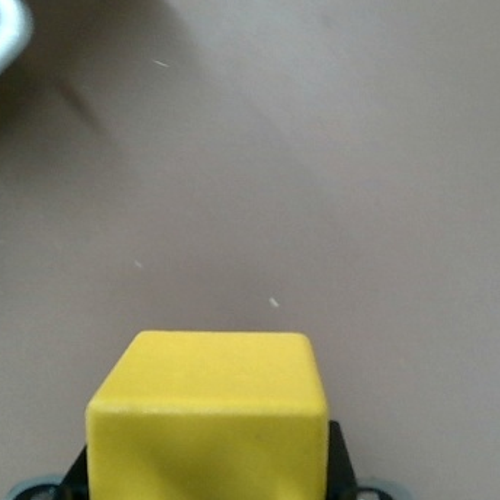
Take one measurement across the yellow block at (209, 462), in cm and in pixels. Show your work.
Real span ≈ 5.0 cm
Edge pixels: (89, 462), (324, 462)
Apparent span = 324 − 89 = 235 px
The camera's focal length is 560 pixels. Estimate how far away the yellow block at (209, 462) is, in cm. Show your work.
Depth = focal length × real span / apparent span = 560 × 5.0 / 235 = 11.9 cm
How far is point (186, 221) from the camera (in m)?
0.408
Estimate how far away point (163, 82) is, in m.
0.394
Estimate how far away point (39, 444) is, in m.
0.434
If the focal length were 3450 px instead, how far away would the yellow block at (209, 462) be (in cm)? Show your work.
Depth = focal length × real span / apparent span = 3450 × 5.0 / 235 = 73.4 cm
